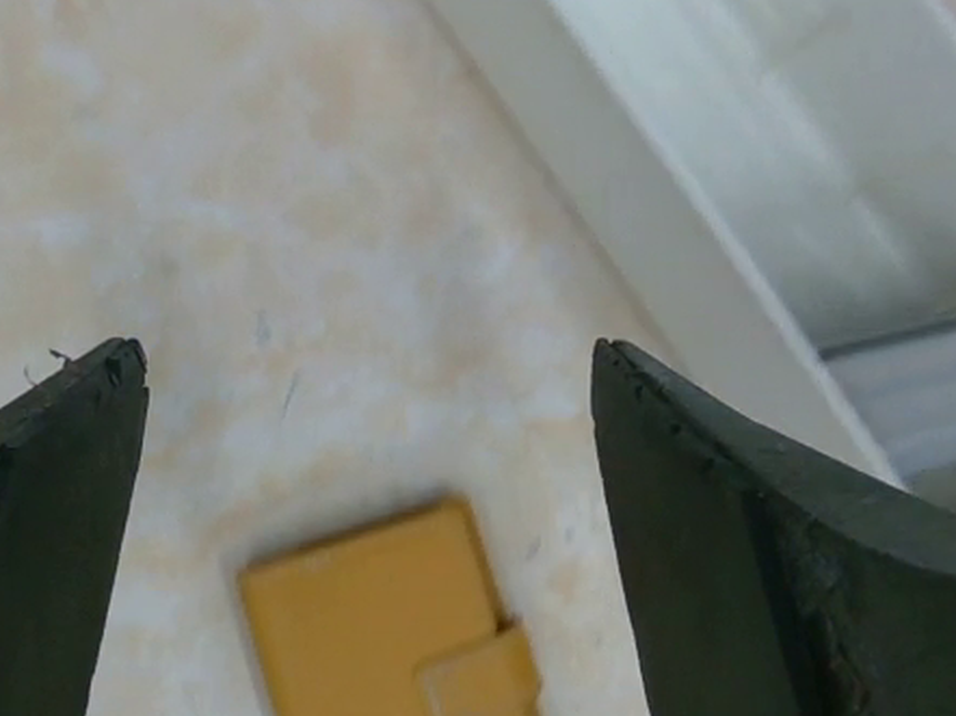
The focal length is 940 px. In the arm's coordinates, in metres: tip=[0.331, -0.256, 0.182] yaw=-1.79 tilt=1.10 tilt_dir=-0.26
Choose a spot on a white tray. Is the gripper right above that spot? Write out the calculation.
White tray: pixel (799, 158)
Spot straight below the gripper: (324, 415)
Error right in the image ≈ 0.174 m
Error up in the image ≈ 0.094 m
Image right, in the arm's axes = (cos(yaw), sin(yaw)) = (cos(-1.79), sin(-1.79)) = (-0.217, -0.976)
Image up, in the arm's axes = (-sin(yaw), cos(yaw)) = (0.976, -0.217)
Move = error right * image right + error up * image up = 0.174 * (-0.217, -0.976) + 0.094 * (0.976, -0.217) = (0.054, -0.190) m
Goal = tip + move = (0.331, -0.256) + (0.054, -0.190) = (0.385, -0.446) m
Length of the move = sqrt(0.054^2 + (-0.190)^2) = 0.198 m
Lined up (within 0.02 m)? 0.198 >= 0.02, so no
